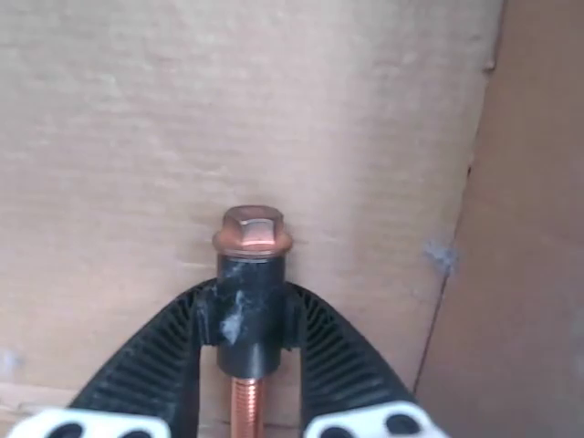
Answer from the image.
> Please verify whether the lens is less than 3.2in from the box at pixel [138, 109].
nope
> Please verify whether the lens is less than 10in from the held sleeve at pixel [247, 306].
yep
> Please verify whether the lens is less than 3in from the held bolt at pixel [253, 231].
nope
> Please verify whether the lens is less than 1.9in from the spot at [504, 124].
nope
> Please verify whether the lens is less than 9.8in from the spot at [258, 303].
yep
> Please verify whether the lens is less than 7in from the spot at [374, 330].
yep
